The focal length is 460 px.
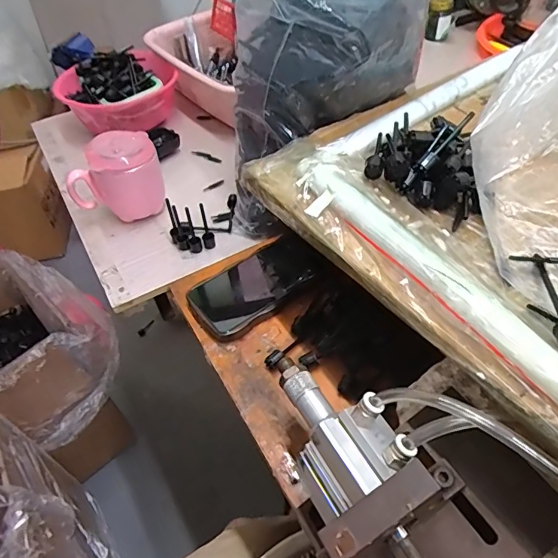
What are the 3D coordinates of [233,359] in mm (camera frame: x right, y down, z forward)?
(-44, 78, 442)

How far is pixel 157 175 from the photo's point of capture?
55.9cm

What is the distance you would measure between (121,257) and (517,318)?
0.437 meters

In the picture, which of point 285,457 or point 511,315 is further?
point 285,457

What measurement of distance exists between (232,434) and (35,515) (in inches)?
21.25

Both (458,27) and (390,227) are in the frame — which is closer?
(390,227)

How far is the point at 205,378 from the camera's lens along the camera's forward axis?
46.83 inches

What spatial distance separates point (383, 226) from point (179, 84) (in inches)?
22.85

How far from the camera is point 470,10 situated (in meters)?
0.880

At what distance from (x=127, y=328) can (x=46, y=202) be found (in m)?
0.518

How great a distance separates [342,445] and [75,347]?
693 mm

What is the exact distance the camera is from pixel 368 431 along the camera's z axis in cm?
29.2

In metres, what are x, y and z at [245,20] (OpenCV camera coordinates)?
(-0.033, -0.254, 0.447)

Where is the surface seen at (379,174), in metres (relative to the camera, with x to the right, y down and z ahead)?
(0.081, -0.084, 0.369)

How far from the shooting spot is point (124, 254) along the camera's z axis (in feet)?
1.814

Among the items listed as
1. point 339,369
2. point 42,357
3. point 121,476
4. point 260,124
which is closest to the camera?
point 339,369

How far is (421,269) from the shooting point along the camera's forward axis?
0.301 meters

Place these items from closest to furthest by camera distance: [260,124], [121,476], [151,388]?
[260,124] → [121,476] → [151,388]

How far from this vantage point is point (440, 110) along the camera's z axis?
17.45 inches

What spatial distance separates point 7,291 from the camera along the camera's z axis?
3.320 ft

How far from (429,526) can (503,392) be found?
11.3 cm

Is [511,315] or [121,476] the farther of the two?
[121,476]

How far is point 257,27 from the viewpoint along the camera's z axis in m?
0.461
